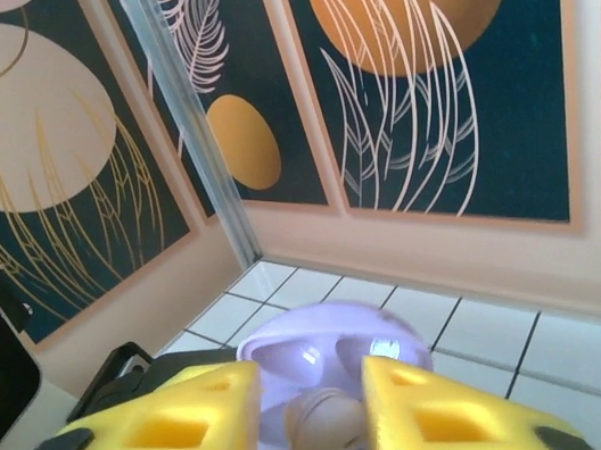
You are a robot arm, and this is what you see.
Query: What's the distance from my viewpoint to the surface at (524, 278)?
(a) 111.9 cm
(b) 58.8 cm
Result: b
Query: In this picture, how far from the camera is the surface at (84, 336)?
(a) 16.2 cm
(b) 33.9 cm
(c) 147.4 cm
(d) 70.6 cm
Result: d
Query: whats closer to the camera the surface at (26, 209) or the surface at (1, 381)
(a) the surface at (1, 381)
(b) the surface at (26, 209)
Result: a
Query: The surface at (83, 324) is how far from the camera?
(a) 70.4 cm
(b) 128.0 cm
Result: a
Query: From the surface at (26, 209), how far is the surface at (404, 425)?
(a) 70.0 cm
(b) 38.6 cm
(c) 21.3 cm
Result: a
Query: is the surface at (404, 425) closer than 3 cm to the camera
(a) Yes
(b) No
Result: b
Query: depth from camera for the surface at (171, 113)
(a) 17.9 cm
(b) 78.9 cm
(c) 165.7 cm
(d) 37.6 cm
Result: b
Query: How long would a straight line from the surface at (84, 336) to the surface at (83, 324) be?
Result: 2.0 cm
